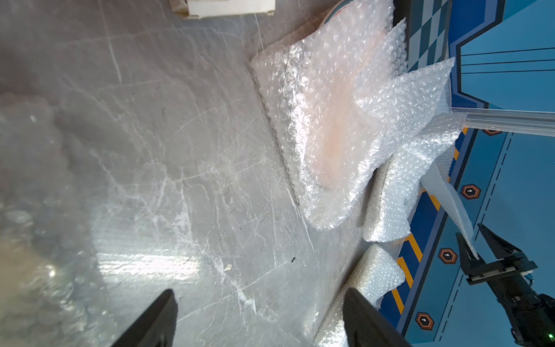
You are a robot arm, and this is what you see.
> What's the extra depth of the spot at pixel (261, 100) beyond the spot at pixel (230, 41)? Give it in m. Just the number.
0.025
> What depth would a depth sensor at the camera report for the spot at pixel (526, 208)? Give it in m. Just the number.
0.654
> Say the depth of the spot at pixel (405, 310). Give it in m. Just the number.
0.737
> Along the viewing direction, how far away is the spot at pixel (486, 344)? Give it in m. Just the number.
0.627
